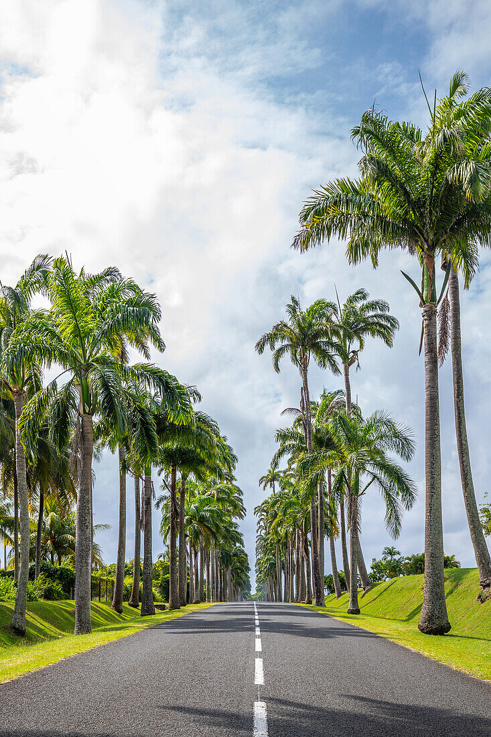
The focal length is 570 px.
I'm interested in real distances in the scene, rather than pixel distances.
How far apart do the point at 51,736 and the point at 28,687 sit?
241 cm

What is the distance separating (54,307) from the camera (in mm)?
18734

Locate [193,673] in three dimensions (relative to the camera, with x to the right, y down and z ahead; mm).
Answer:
(-739, 4316, 8070)

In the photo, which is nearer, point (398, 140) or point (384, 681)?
point (384, 681)

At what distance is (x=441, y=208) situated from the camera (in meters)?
16.0

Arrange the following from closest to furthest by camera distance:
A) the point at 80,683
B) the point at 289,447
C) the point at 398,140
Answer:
the point at 80,683 → the point at 398,140 → the point at 289,447

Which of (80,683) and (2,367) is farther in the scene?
(2,367)

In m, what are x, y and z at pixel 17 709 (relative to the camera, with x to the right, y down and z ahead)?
(-2.40, 3.59, 6.00)

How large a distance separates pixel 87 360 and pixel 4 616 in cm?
1019

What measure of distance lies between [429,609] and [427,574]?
86 centimetres

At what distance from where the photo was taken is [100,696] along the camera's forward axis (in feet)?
21.8

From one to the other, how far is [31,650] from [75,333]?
32.6ft

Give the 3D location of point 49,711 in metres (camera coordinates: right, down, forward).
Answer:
(-2.04, 3.58, 5.94)

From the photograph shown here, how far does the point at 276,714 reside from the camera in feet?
19.1

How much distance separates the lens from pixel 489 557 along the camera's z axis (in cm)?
1945

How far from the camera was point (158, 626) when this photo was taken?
1705 cm

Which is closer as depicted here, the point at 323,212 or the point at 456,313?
the point at 323,212

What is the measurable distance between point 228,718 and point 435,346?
1319 cm

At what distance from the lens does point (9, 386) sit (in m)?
23.4

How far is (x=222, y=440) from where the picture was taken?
141 feet

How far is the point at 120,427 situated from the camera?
1755cm

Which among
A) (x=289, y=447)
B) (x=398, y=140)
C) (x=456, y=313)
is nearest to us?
(x=398, y=140)

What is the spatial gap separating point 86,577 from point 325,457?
1365cm
